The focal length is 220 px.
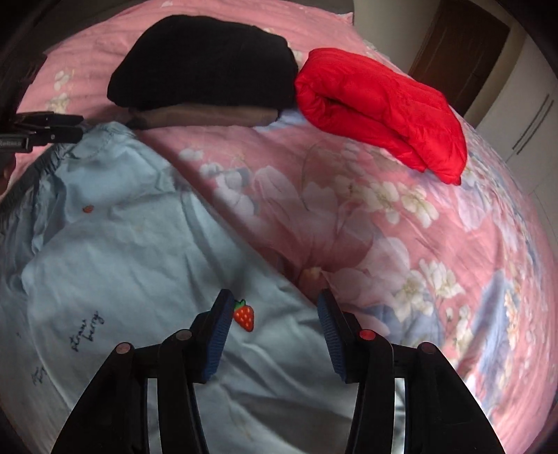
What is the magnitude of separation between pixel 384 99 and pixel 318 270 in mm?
200

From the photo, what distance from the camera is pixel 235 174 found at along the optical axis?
7.27 inches

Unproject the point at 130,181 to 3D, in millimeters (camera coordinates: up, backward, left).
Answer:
(52, -152, 130)

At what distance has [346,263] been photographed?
0.536 ft

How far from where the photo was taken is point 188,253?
0.434 feet

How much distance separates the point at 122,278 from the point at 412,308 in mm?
224

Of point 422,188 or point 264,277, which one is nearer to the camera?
point 264,277

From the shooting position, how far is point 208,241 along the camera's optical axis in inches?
5.36

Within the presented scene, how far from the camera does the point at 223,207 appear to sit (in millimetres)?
167

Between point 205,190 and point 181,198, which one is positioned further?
point 205,190

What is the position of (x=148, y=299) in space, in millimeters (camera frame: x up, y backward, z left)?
(-38, -117, 84)

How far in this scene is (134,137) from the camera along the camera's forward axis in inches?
6.60

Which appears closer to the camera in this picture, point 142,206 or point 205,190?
point 142,206

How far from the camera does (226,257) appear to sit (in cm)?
13.5

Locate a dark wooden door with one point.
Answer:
[460,59]

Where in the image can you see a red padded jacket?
[380, 108]

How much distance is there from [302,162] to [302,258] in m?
0.103

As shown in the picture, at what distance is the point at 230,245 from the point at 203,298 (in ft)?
0.125

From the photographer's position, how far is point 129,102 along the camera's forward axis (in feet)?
0.607

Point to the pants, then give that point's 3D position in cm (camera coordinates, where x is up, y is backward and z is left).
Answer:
(122, 262), at (-1.6, -12.3, 11.0)
